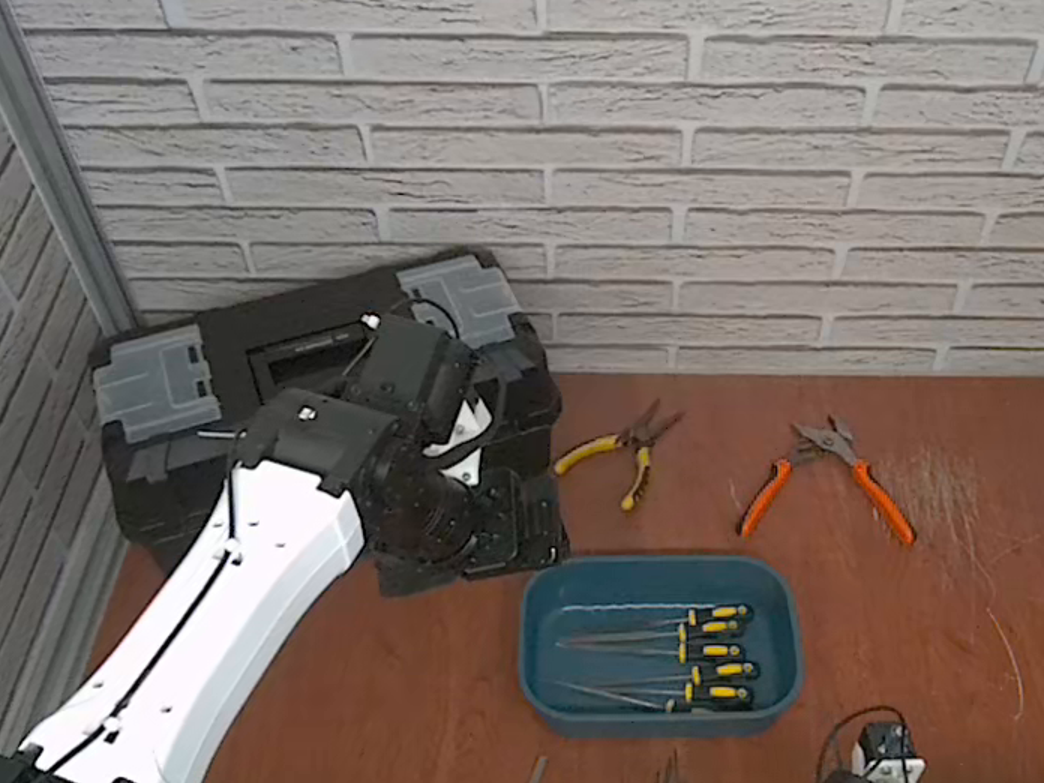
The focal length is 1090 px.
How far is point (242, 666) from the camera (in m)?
0.505
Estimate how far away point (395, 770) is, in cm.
93.7
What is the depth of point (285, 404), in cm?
57.7
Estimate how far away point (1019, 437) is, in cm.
120.7
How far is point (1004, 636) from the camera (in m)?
1.022
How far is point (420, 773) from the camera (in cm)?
93.4
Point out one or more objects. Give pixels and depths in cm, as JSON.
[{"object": "yellow handled pliers", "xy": [642, 432], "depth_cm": 117.3}, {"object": "orange handled pliers", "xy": [812, 444], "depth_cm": 116.3}]
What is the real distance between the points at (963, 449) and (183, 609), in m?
0.892
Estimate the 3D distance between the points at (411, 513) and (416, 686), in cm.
41.9
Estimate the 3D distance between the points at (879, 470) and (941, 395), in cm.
14.6
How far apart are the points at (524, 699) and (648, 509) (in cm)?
28.7
